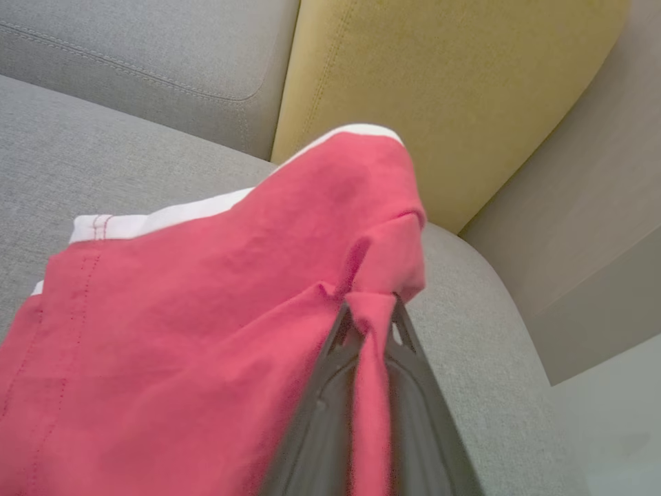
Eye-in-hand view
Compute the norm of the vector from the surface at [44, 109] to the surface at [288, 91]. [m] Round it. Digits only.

0.26

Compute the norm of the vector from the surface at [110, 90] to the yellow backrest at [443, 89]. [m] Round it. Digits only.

0.37

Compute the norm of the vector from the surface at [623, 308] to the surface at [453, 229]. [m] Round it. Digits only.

0.24

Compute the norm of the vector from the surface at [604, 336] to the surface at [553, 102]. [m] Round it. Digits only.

0.32

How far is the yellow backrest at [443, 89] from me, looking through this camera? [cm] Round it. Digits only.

36

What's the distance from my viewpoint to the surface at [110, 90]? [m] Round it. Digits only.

0.41

